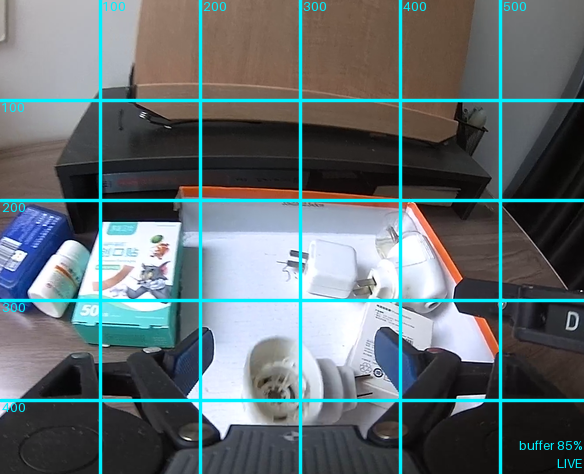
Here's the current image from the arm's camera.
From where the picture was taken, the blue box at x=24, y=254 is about 0.198 meters away.
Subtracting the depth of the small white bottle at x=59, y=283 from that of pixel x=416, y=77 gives 0.151 meters.
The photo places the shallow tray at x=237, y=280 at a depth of 0.266 meters.
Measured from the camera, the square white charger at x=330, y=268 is 0.259 meters away.
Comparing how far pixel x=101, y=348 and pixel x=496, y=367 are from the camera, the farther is pixel x=101, y=348.
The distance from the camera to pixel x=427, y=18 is 0.309 meters.
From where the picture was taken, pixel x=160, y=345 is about 0.204 meters away.
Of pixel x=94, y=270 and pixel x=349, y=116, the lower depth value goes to pixel x=94, y=270.
